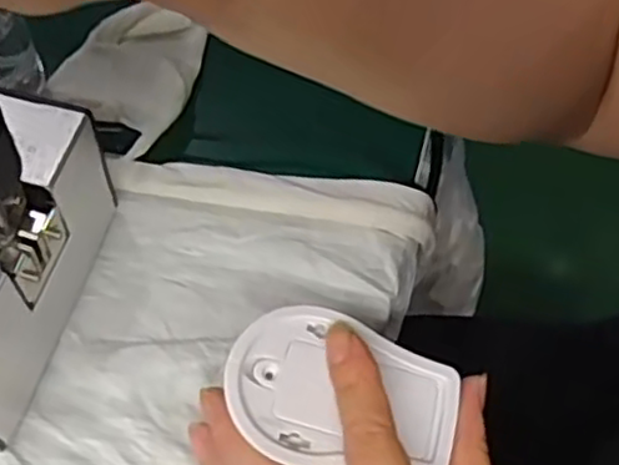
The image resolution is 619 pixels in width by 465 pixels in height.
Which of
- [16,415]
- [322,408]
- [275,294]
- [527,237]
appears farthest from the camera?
[527,237]

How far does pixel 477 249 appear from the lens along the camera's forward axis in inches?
37.80

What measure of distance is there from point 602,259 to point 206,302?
2.912 feet

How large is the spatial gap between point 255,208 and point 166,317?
0.068m

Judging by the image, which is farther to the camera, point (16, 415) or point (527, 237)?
point (527, 237)

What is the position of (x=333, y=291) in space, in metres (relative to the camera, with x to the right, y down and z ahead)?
(0.011, 0.028, 0.382)

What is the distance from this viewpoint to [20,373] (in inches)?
13.71

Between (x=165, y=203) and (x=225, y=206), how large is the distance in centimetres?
3.0

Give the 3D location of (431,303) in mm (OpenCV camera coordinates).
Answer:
(149, 87, 988)

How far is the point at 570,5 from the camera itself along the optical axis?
0.290 meters

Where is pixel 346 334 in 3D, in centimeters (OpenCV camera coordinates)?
(1.4, 3.9, 30.8)

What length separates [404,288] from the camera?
1.305ft

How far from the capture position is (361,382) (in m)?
0.295

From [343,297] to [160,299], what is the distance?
0.086 meters

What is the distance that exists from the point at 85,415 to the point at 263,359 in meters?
0.093

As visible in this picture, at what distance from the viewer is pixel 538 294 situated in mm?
1157

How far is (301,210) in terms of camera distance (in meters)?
0.394

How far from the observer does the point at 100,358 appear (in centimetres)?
35.8

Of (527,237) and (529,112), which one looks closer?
(529,112)

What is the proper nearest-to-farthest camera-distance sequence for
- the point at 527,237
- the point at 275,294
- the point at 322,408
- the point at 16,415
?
the point at 322,408 → the point at 16,415 → the point at 275,294 → the point at 527,237

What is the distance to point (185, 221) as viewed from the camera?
394 mm

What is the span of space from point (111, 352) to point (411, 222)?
0.514ft
